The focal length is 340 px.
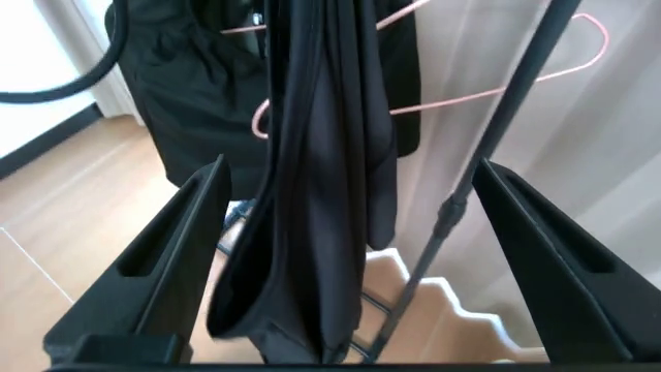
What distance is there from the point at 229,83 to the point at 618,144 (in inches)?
25.00

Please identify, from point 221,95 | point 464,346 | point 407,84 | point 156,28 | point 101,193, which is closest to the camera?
point 156,28

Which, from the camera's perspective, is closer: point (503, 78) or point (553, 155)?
point (503, 78)

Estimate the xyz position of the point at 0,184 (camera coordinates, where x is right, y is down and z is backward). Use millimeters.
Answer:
(-1517, -13, -1507)

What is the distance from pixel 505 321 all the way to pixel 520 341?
0.074 metres

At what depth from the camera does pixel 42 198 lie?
1.479 metres

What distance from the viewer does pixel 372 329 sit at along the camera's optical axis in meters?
1.202

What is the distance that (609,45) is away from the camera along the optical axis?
1.607 ft

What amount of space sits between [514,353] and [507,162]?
83.4cm

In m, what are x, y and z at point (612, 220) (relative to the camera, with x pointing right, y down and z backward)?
(0.551, 0.065, -0.653)

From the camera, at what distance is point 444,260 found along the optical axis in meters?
1.168

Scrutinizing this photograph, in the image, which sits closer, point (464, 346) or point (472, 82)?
point (472, 82)

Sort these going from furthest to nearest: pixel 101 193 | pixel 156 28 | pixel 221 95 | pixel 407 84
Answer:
pixel 101 193
pixel 407 84
pixel 221 95
pixel 156 28

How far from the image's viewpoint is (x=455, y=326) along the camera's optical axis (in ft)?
3.990

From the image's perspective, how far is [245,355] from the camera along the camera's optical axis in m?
1.146

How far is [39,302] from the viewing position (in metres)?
1.191

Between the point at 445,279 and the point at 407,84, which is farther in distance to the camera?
the point at 445,279

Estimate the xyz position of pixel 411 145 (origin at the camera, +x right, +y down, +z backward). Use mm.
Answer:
(189, -99, -791)

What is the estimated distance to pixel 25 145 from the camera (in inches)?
60.24

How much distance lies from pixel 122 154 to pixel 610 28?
1.879 meters

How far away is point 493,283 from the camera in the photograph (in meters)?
1.004

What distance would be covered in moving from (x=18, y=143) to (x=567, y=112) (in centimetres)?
207.0

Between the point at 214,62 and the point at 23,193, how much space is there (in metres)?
1.590
